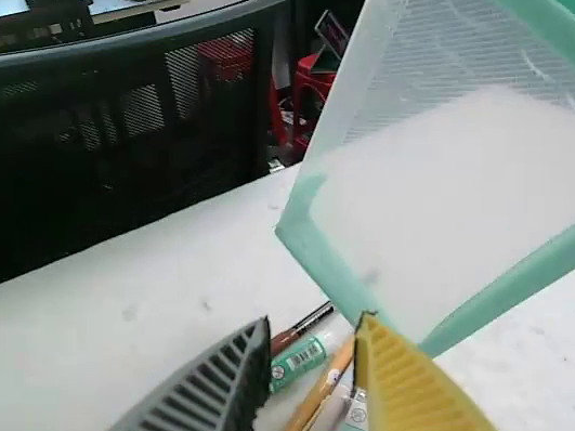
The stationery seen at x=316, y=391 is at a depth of 34 centimetres.
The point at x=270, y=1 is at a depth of 56 centimetres.
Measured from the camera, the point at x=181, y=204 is 73 centimetres away.
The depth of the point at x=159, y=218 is 72 centimetres.
